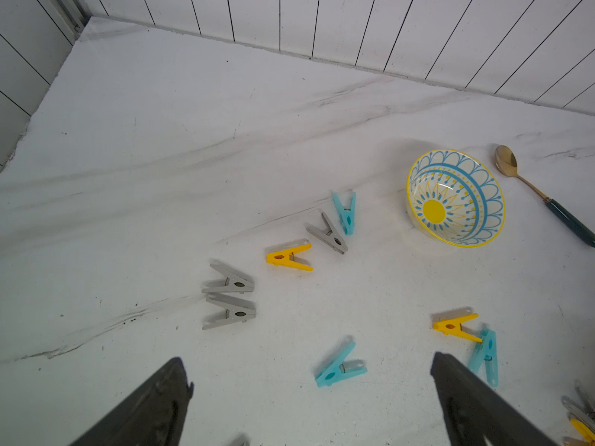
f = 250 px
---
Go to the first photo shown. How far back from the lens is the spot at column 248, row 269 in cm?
29.7
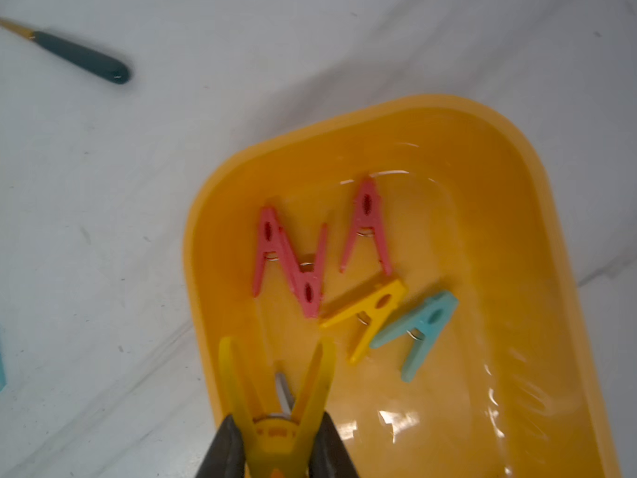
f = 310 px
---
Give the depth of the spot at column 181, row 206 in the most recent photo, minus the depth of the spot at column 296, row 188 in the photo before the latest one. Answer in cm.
-11.9
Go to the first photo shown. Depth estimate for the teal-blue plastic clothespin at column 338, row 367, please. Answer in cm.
26.3
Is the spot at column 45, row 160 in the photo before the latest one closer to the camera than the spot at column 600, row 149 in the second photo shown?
No
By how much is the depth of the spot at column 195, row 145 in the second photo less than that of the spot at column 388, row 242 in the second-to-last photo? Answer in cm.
10.5
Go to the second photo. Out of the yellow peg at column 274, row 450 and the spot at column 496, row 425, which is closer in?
yellow peg at column 274, row 450
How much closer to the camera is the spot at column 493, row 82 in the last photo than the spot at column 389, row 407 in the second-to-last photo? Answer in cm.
5.6
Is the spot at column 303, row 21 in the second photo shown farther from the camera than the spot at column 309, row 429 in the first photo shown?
No
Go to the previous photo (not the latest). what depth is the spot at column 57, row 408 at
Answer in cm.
24.0
